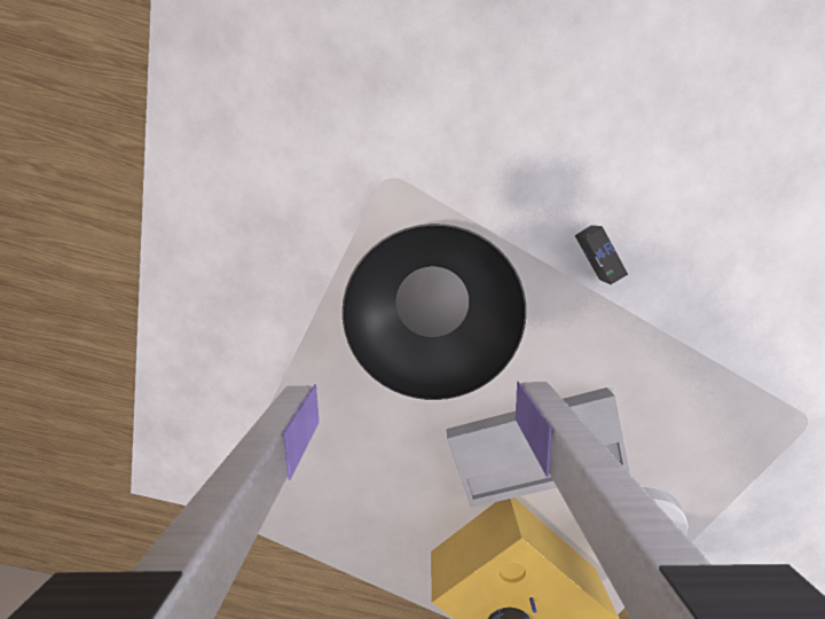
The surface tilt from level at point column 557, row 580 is 0°.
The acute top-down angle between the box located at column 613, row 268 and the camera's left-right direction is 55°.
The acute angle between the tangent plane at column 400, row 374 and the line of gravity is 32°.
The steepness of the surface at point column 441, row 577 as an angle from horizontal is 90°.
